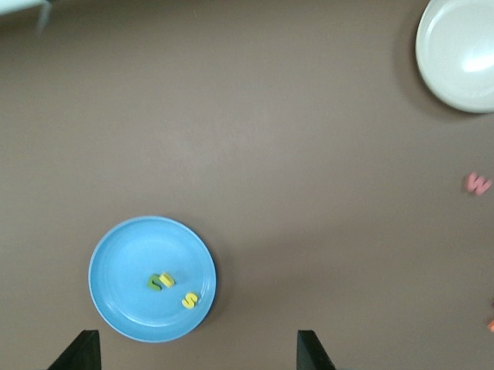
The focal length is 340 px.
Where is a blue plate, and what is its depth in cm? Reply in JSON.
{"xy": [144, 246], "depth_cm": 52.9}
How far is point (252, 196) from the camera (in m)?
0.525
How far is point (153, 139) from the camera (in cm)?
52.4
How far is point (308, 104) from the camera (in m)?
0.513
